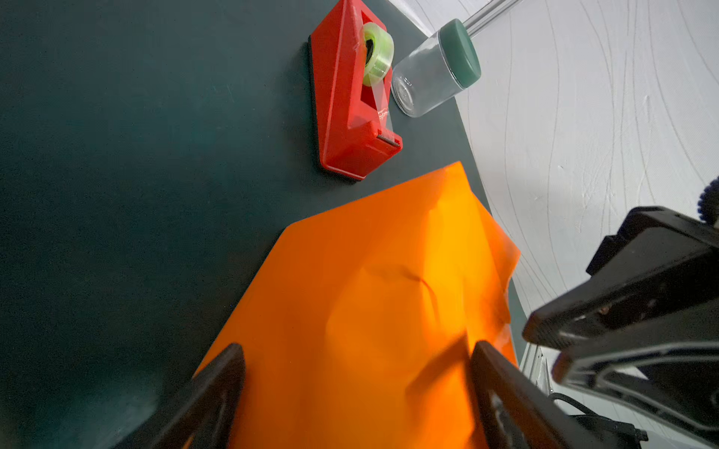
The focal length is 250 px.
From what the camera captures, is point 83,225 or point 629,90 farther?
point 629,90

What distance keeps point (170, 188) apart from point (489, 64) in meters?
0.72

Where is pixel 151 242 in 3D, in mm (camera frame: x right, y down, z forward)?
(-113, 13, 138)

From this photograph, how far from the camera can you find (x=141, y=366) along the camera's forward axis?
4.87 inches

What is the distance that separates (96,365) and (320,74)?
10.08 inches

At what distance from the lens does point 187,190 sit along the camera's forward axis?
15.8 centimetres

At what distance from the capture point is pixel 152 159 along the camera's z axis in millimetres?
149

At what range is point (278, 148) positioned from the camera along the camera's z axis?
0.22m

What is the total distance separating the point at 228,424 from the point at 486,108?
29.03 inches

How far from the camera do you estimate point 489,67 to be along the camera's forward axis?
62.0 cm

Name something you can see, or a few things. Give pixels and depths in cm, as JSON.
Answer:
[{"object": "green-lidded jar", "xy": [431, 66], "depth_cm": 34.5}, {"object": "paper", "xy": [370, 303], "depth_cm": 8.7}, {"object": "red tape dispenser", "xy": [350, 109], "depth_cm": 22.3}]

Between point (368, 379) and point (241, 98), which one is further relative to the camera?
point (241, 98)

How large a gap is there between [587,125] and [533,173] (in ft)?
0.42

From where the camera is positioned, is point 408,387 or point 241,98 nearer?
point 408,387

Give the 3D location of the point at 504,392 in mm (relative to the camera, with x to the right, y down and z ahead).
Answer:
(43, 48, 73)

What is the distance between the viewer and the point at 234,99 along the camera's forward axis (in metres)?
0.20

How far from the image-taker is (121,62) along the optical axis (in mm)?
150

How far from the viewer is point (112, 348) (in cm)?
11.8
